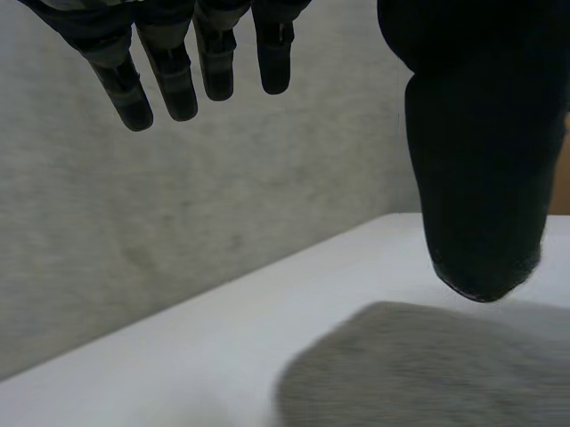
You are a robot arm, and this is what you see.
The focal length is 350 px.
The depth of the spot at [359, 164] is 871mm.
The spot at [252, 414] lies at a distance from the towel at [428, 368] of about 172mm.
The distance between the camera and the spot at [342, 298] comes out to 518mm.
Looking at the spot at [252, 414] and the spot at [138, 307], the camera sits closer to the spot at [252, 414].
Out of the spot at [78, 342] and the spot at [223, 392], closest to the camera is the spot at [223, 392].
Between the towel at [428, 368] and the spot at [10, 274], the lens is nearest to the towel at [428, 368].
